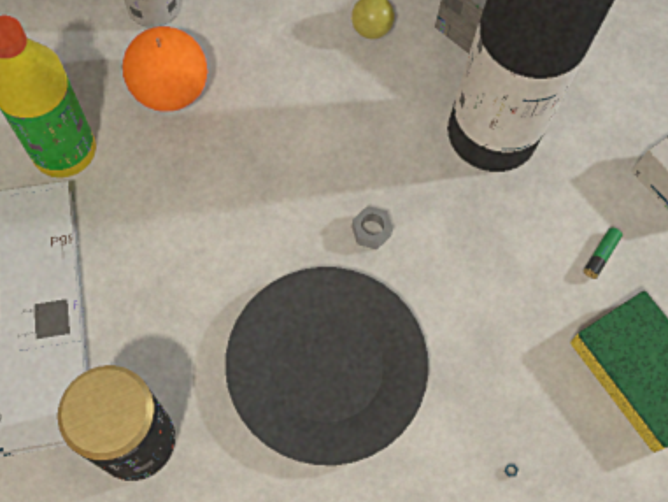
How much distance separates the camera from the ball seen at (372, 16)? In cm, please.
Answer: 81
Please report the distance between the lens and the plate seen at (326, 365). In cm, please.
Answer: 72
Measure the ball seen at (372, 16) to the plate seen at (326, 365), straight line. In cm, please.
Answer: 34
Report the depth value at point (58, 279). In cm, please.
Answer: 72
So how far away from us is point (156, 78) in this picture? In cm, please.
Answer: 75
